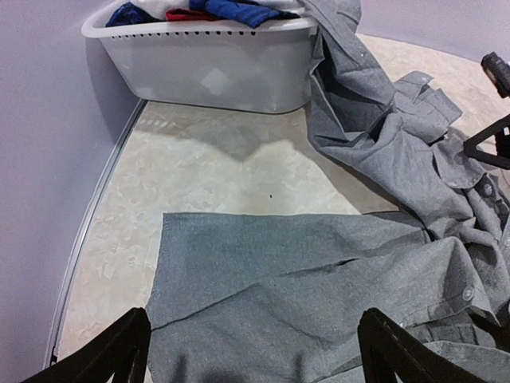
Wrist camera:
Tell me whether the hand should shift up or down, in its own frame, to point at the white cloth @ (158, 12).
up

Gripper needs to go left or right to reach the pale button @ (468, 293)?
right

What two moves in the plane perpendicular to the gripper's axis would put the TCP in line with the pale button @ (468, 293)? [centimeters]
16.9 to the right, then 5.5 down

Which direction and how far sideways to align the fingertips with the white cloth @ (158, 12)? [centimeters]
10.0 to the left

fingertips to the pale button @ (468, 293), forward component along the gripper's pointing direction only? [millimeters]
46

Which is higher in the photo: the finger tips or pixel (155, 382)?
the finger tips

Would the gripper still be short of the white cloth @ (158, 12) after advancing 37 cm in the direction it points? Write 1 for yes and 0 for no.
0

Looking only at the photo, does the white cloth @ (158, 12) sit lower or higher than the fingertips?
higher

